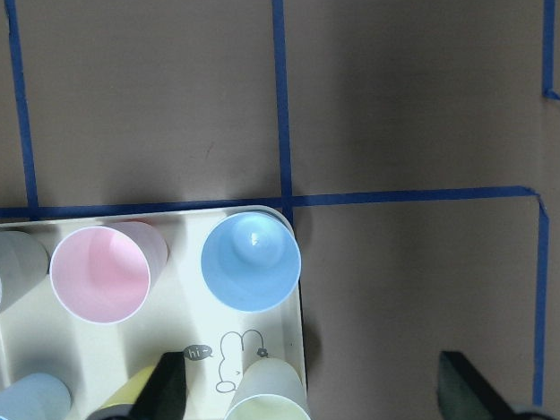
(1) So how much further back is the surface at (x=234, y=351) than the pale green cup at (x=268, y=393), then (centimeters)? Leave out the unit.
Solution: 8.1
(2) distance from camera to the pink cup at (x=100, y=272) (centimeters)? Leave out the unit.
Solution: 36.9
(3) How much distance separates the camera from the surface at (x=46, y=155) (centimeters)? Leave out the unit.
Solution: 38.9
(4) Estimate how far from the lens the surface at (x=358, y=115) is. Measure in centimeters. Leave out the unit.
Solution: 37.9
